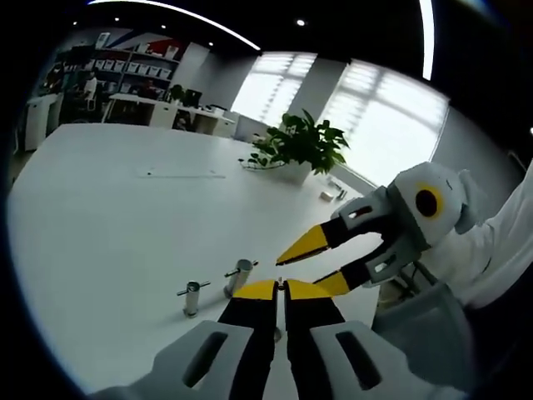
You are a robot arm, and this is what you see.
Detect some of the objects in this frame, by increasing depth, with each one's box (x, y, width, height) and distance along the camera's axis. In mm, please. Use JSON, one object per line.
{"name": "small metal cylinder", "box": [177, 281, 34, 37], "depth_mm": 136}
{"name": "small metal cylinder", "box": [224, 259, 30, 39], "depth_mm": 196}
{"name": "green potted plant", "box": [245, 110, 104, 74], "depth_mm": 812}
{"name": "green potted plant", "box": [169, 84, 15, 19], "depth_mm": 2303}
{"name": "white storage box", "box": [159, 68, 13, 11], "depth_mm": 3004}
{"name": "white desk", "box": [102, 93, 133, 42], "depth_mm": 3028}

